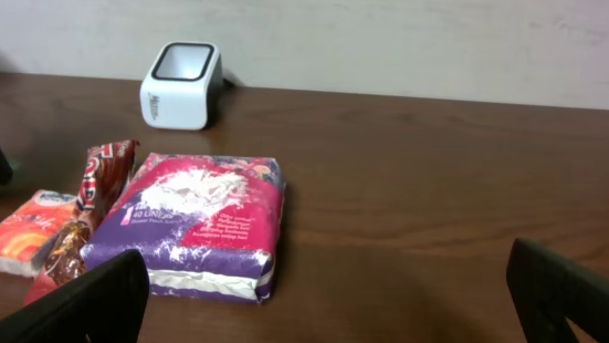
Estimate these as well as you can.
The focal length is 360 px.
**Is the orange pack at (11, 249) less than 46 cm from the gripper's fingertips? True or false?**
true

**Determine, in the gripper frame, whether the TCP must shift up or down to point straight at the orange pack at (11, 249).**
down

